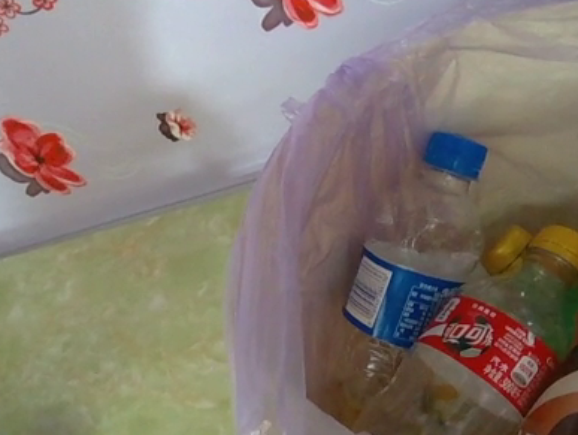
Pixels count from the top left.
- Measure how much further back point (390, 319) is relative to point (550, 377). Answer in a sentence.
- The difference in camera distance, point (390, 319) minus point (550, 377), is 4.3 centimetres.
- what's the gap in depth from the bin at (265, 343) to the binned bottles at (489, 343)
Answer in a sentence.
- With the bin at (265, 343) set to zero depth, the binned bottles at (489, 343) sit at 6.1 centimetres.
- Ranking point (127, 368) and point (480, 248) by distance from the camera, which comes out farther? Answer in a sentence.
- Seen from the camera, of point (127, 368) and point (480, 248) the further one is point (127, 368).
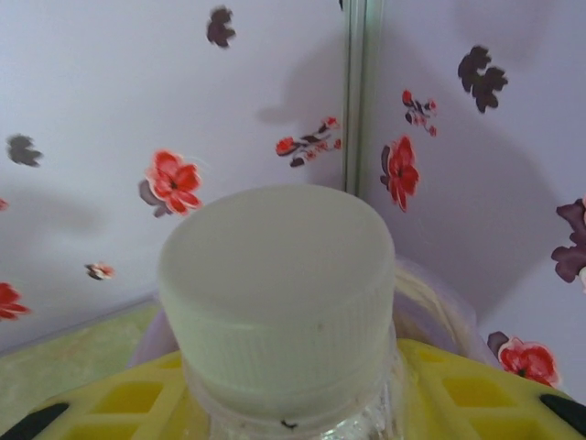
- Measure how much further back point (155, 234) is relative to point (487, 43). Answer in a sentence.
- The difference in camera distance, point (155, 234) minus point (487, 43), is 27.0 centimetres.
- what's the gap in depth from point (198, 356) to point (189, 137)
Answer in a sentence.
- With point (198, 356) set to zero depth, point (189, 137) sits at 41.3 centimetres.
- Ranking point (0, 211) and point (33, 42) by distance from the camera, which comes out farther? Answer in a sentence.
- Seen from the camera, of point (0, 211) and point (33, 42) the further one is point (0, 211).
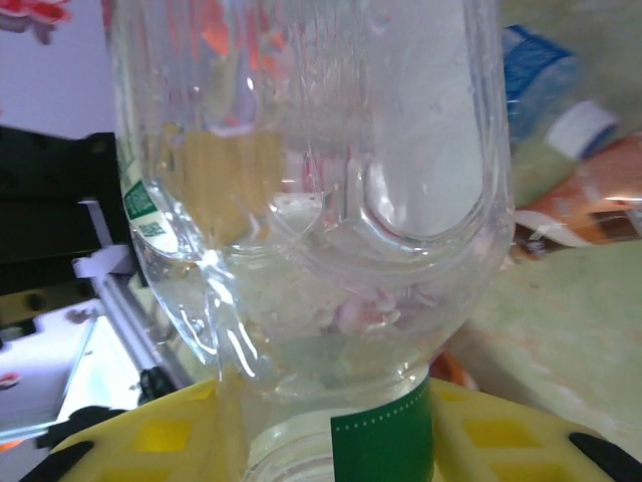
- Measure how much further back point (182, 341) is relative to point (613, 368). Answer in a sentence.
- The difference in camera distance, point (182, 341) minus point (613, 368), is 27.1 centimetres.
- what's the gap in depth from point (563, 283) to point (154, 305)
Answer in a sentence.
- With point (563, 283) set to zero depth, point (154, 305) sits at 30.2 centimetres.
- Ranking point (529, 118) and point (15, 110) by distance from the camera, which comes out farther? Answer in a sentence.
- Seen from the camera, of point (529, 118) and point (15, 110) the further one is point (15, 110).
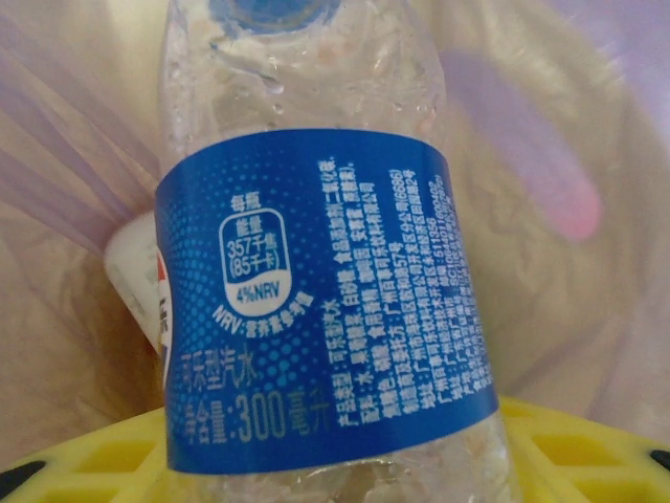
- Measure how much further back point (104, 345) is relative to point (203, 411). Answer in a sentence.
- The difference in camera distance, point (104, 345) minus point (203, 411), is 20.6 centimetres.
- what's the gap in depth from point (625, 183) to point (65, 167)
Answer in a sentence.
- With point (625, 183) set to zero depth, point (65, 167) sits at 3.7 centimetres.
- Ranking point (491, 60) and point (626, 459) by distance from the camera, which comes out farther? Answer in a sentence.
- Seen from the camera, of point (491, 60) and point (626, 459) the further one is point (491, 60).
